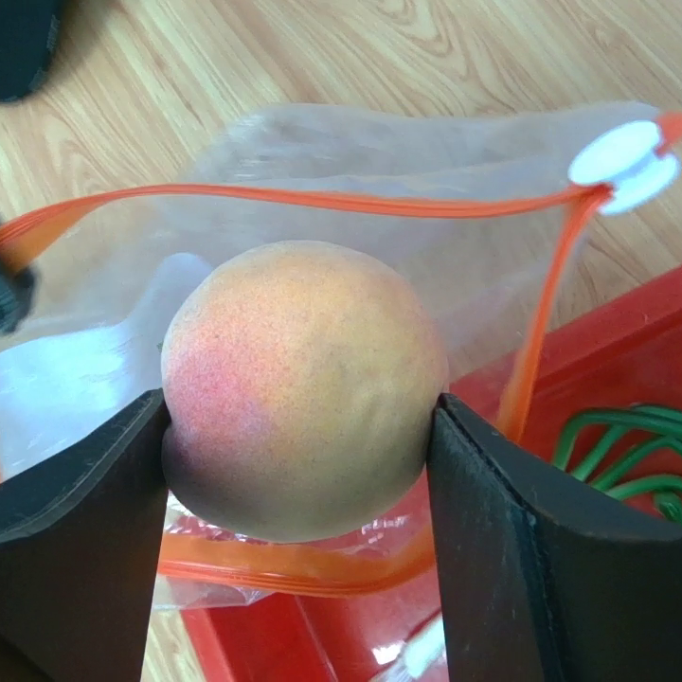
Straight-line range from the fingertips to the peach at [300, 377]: 3.4cm.
